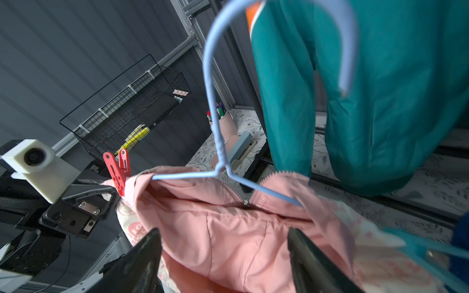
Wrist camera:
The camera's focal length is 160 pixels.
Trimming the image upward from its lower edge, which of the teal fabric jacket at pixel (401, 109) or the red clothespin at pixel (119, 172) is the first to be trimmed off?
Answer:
The red clothespin
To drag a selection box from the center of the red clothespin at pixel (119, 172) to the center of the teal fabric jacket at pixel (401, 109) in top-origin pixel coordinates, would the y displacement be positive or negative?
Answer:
Negative
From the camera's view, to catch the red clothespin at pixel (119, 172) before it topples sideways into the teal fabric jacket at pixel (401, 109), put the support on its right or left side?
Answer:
Right
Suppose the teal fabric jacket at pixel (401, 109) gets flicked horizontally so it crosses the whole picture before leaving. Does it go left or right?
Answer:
Left
